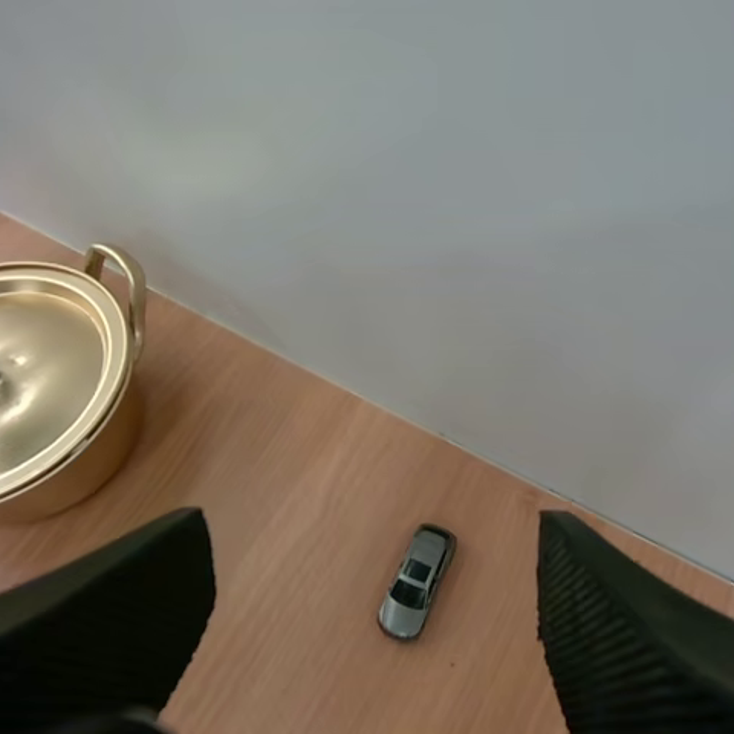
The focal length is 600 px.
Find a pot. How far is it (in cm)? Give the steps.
Location: (45, 347)
Endpoints: (47, 263), (47, 514)
Span in the image = 514 - 263 = 251 px
Physical span ~ 15.9 cm
Depth = focal length * physical span / span in the image = 600 * 15.9 / 251 = 38.0 cm
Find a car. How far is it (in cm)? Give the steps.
Location: (428, 557)
Endpoints: (393, 637), (439, 528)
Span in the image = sqrt((439 - 393)**2 + (637 - 528)**2) = 118 px
Physical span ~ 6.5 cm
Depth = focal length * physical span / span in the image = 600 * 6.5 / 118 = 33.1 cm
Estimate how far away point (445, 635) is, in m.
0.34
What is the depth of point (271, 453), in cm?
39.8
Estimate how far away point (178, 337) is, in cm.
44.7
